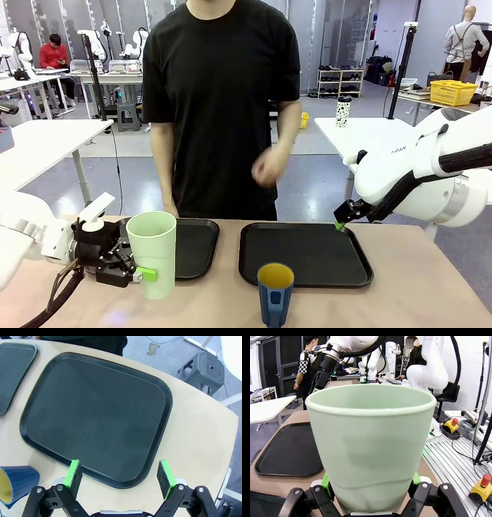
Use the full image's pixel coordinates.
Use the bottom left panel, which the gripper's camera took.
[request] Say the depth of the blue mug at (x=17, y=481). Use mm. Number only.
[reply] 200
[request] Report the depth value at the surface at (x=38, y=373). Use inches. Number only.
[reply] 12.7
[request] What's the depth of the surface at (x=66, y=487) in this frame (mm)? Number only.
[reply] 95
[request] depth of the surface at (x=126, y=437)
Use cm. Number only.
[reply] 29.9
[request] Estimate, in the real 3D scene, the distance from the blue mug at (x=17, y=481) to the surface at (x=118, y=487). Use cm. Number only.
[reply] 21.3
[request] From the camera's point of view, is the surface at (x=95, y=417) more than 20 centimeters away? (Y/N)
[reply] Y.
